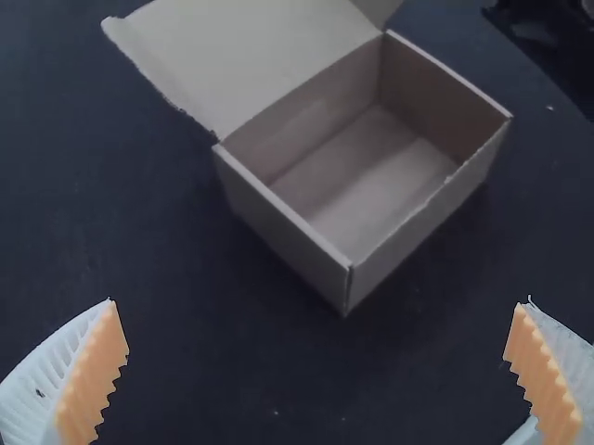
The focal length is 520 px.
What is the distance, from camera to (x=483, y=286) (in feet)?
1.241

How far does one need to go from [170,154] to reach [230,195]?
97 millimetres

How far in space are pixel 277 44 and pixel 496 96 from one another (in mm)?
236

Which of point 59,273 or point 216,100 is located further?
point 59,273

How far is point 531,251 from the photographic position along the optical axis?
0.391 metres

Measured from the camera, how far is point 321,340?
361 mm

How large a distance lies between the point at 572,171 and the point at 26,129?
561 millimetres

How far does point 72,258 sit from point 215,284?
13.3 centimetres

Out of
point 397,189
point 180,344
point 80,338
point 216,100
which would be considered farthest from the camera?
point 397,189

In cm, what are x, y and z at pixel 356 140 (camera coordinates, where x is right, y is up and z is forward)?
(3.2, 7.9, 44.0)

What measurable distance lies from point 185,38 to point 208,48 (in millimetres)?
20

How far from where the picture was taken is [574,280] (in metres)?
0.378

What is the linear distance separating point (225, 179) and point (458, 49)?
0.987 ft

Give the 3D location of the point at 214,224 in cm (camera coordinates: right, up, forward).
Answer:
(-8.4, 0.5, 40.3)

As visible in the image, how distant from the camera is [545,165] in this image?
43.0 cm

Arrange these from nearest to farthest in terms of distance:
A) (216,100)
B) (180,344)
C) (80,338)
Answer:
(80,338), (216,100), (180,344)

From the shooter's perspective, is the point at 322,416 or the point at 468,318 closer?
the point at 322,416

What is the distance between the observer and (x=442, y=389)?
34.2 cm

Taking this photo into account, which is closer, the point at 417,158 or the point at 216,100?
the point at 216,100

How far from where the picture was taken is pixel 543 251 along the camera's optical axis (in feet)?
1.282

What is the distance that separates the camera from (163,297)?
37.5 centimetres

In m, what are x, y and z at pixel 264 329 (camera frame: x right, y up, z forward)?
(-0.040, -0.071, 0.364)

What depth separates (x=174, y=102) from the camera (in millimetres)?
259
